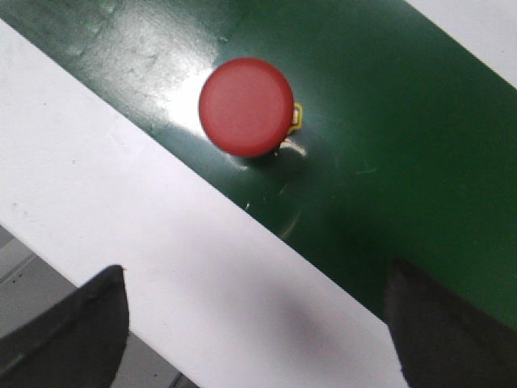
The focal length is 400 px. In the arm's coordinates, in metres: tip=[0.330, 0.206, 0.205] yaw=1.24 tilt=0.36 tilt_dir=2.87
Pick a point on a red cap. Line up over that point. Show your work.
Red cap: at (246, 100)
Spot straight below the gripper: (269, 227)
Error right in the picture ~ -0.007 m
Error up in the picture ~ 0.065 m
Picture right, in the arm's axes = (cos(yaw), sin(yaw)) = (cos(1.24), sin(1.24)) = (0.325, 0.946)
Picture up, in the arm's axes = (-sin(yaw), cos(yaw)) = (-0.946, 0.325)
Move = error right * picture right + error up * picture up = -0.007 * (0.325, 0.946) + 0.065 * (-0.946, 0.325) = (-0.064, 0.015) m
Goal = tip + move = (0.330, 0.206) + (-0.064, 0.015) = (0.266, 0.221) m
Distance to move = sqrt((-0.064)**2 + 0.015**2) = 0.066 m
Lined up before moving (within 0.02 m)? 0.066 >= 0.02, so no
